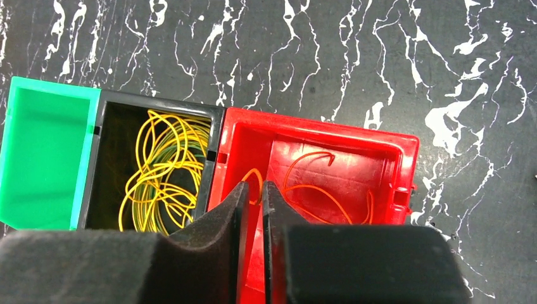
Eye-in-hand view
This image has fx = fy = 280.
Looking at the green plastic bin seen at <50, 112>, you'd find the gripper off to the right in this shot.
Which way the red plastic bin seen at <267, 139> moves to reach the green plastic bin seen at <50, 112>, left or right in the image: left.
